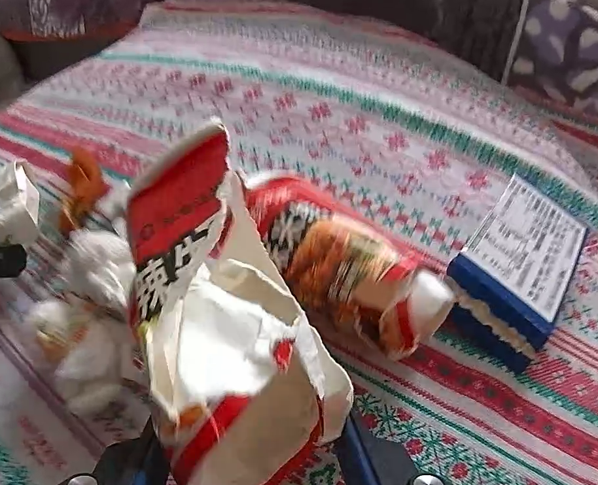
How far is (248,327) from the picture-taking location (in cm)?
9.4

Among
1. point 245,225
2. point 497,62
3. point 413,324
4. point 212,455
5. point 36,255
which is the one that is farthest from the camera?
point 497,62

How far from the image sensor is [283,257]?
0.150 m

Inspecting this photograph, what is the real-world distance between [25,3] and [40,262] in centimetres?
102.9

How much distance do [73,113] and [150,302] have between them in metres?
0.320

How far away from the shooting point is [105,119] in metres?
0.306

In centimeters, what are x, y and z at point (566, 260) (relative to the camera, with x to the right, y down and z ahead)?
(13.8, 0.3, 17.6)

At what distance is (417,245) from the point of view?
0.677 feet

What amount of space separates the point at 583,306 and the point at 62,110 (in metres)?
0.443

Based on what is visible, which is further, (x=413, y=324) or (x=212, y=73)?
(x=212, y=73)

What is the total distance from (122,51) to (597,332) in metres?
0.494

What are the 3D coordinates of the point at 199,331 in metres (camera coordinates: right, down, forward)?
(-0.023, 0.021, 0.090)

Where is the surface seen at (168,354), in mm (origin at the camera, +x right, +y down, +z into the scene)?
(-29, 25, 85)

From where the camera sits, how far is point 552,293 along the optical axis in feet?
0.534

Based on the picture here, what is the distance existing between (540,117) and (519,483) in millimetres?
296

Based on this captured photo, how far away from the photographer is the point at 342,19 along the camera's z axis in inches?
15.64

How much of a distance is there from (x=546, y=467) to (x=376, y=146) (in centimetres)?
20.4

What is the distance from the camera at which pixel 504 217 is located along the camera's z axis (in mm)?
190

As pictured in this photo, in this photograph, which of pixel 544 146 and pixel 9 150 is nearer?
pixel 544 146

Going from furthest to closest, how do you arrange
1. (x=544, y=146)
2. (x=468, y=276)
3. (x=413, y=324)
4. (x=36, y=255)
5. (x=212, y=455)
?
(x=544, y=146) > (x=36, y=255) > (x=468, y=276) > (x=413, y=324) > (x=212, y=455)

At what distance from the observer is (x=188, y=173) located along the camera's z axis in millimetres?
104

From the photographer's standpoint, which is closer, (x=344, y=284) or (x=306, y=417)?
(x=306, y=417)

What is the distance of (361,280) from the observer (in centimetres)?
13.8
